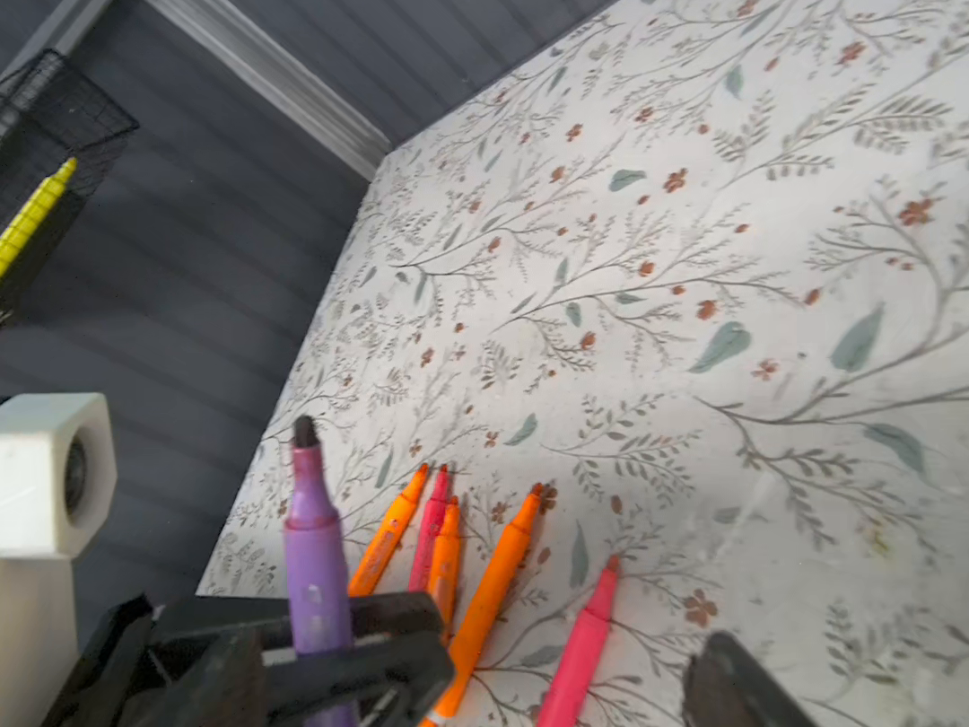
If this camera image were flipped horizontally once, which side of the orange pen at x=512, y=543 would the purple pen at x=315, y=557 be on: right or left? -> right
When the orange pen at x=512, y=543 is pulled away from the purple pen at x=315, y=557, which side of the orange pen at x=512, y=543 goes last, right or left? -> left
